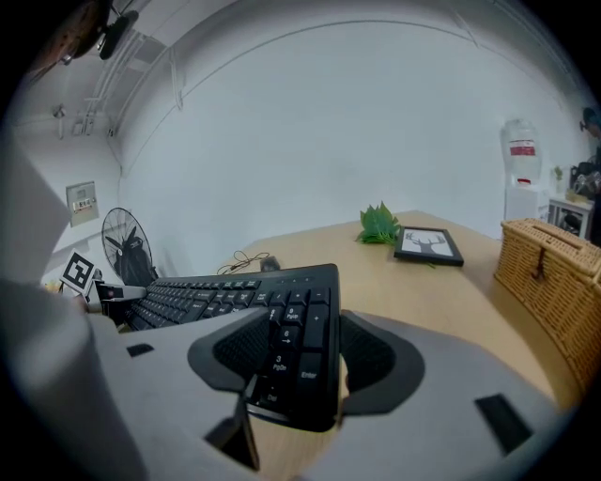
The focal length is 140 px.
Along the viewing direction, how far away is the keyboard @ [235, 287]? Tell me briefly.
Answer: 0.14 m or so.
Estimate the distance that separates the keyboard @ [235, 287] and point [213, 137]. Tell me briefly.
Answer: Roughly 1.05 m.
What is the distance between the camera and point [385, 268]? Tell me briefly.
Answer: Point [385, 268] sits about 0.28 m away.
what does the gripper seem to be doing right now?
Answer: gripping and moving a keyboard
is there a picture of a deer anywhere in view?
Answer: yes, there's a deer picture in a black frame lying on the table.
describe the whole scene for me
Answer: a gripper with dark pads is holding a black keyboard over a light wooden table in a room with plain white walls. green leaves, a framed deer picture and a woven wicker basket sit on the table. a black fan stands off to the left, and a water dispenser with a big bottle is in the background on the right.
